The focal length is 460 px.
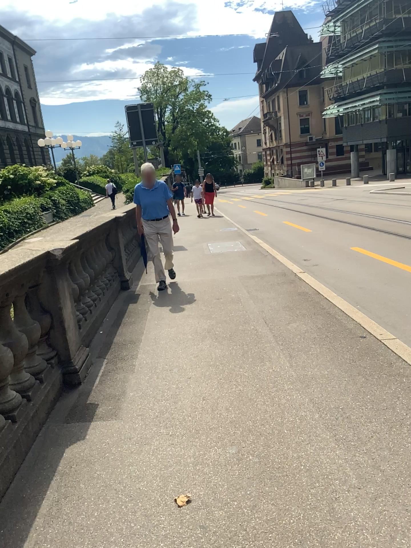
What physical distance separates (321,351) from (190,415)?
1342mm

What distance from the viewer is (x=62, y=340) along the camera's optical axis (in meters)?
3.46

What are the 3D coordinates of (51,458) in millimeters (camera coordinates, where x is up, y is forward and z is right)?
(-1035, 2488, -834)

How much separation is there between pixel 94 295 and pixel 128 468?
2.77 metres

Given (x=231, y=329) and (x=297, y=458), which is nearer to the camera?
(x=297, y=458)

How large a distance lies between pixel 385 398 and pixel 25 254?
7.94ft

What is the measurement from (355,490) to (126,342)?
2578 millimetres

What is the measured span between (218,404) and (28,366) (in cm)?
124

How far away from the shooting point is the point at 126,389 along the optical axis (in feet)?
10.7

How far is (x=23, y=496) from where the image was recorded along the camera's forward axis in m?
2.19

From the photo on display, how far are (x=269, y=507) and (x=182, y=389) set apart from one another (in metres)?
1.29

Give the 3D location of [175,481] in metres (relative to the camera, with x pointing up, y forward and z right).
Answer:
(-1.04, 2.22, -0.14)

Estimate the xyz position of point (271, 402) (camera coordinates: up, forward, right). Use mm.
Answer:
(-864, 2938, 432)

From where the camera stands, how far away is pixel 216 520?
1958 mm

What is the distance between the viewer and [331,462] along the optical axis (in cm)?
229

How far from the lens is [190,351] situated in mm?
3902

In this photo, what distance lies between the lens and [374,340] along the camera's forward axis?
3.74 metres

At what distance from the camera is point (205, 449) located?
2.48 m

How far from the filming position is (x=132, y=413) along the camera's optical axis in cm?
292
